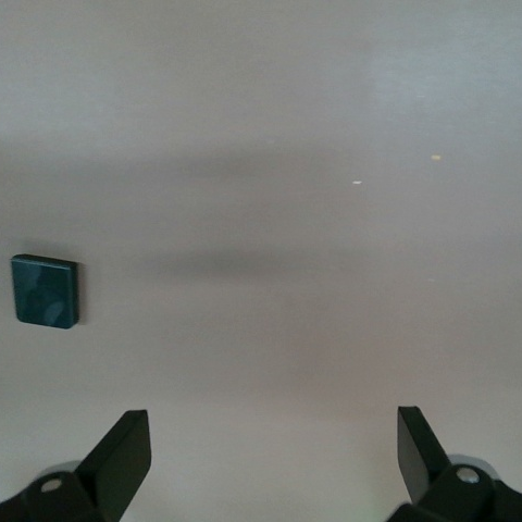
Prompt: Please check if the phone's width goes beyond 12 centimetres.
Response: no

